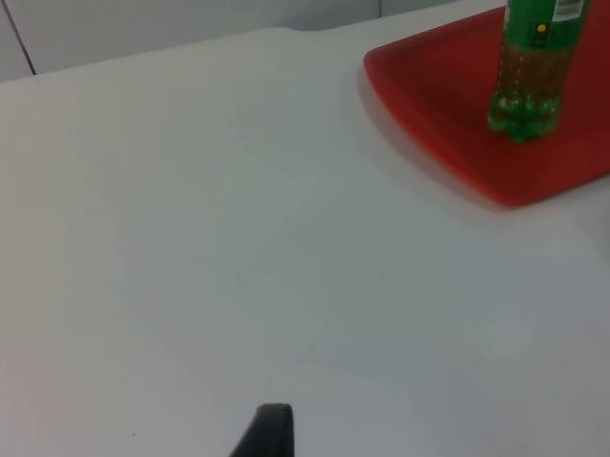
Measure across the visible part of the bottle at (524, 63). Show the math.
Physical size ~ 5.5 cm
Edge pixels: (500, 57), (567, 74)
Size in pixels = sqrt((567 - 500)**2 + (74 - 57)**2) = 69 px
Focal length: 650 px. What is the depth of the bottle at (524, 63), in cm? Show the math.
Distance from the camera = focal length * physical size / size in pixels = 650 * 5.5 / 69 = 51.8 cm
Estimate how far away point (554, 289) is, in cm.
48.4
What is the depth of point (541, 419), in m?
0.419
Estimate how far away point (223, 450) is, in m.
0.416
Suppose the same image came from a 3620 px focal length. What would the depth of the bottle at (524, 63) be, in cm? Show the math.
Distance from the camera = focal length * physical size / size in pixels = 3620 * 5.5 / 69 = 288.6 cm
